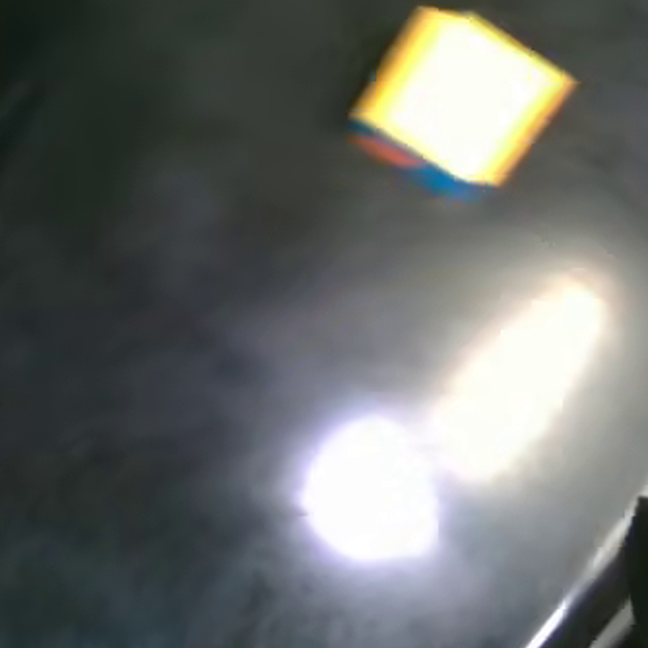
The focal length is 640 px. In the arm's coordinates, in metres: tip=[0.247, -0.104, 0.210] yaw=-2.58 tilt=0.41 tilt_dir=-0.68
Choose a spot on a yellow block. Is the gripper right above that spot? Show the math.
Yellow block: pixel (462, 99)
Spot straight below the gripper: (314, 334)
Error right in the picture ≈ 0.054 m
Error up in the picture ≈ 0.097 m
Picture right, in the arm's axes = (cos(yaw), sin(yaw)) = (cos(-2.58), sin(-2.58)) = (-0.846, -0.533)
Picture up, in the arm's axes = (-sin(yaw), cos(yaw)) = (0.533, -0.846)
Move = error right * picture right + error up * picture up = 0.054 * (-0.846, -0.533) + 0.097 * (0.533, -0.846) = (0.006, -0.111) m
Goal = tip + move = (0.247, -0.104) + (0.006, -0.111) = (0.253, -0.215) m
Length of the move = sqrt(0.006^2 + (-0.111)^2) = 0.111 m
Lined up (within 0.02 m)? 0.111 >= 0.02, so no
